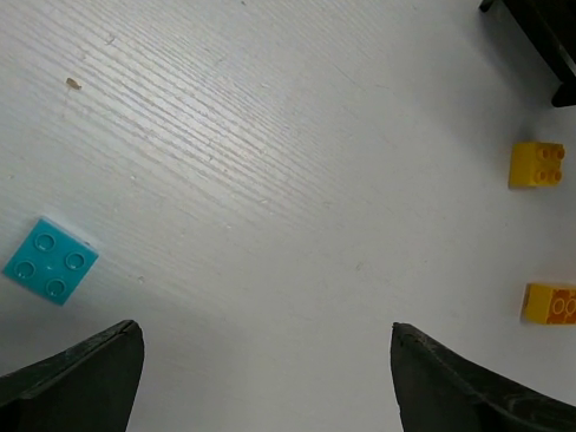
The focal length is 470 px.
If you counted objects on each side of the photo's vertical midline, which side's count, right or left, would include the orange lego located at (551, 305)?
Right
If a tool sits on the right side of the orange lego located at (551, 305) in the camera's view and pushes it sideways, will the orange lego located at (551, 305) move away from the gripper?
No
